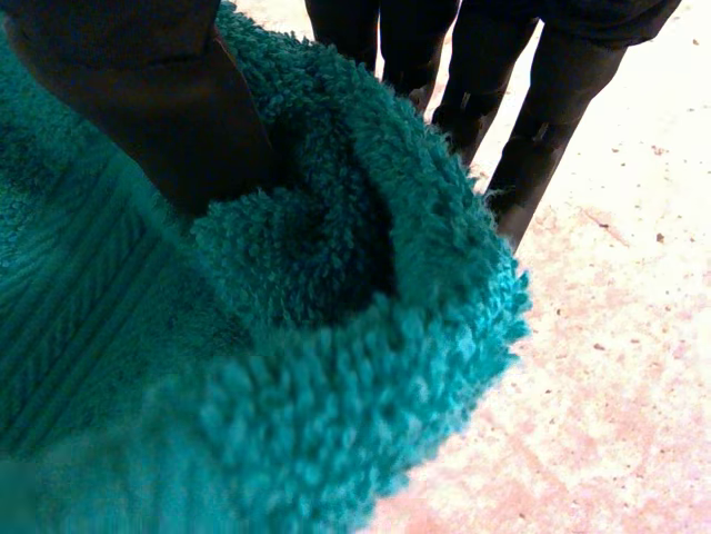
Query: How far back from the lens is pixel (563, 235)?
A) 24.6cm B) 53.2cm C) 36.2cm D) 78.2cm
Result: B
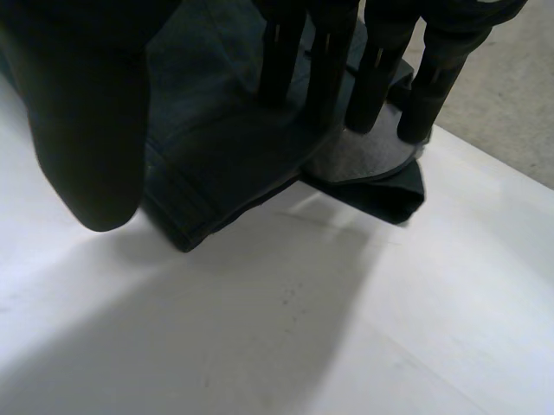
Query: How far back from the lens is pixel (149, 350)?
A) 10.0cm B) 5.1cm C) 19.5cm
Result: A
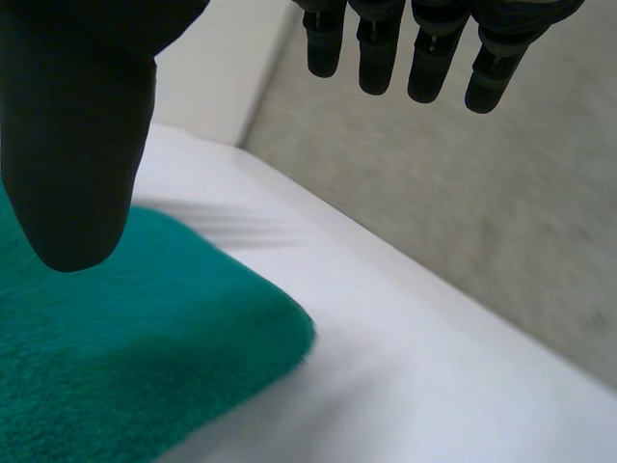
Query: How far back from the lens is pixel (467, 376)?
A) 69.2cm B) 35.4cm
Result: B
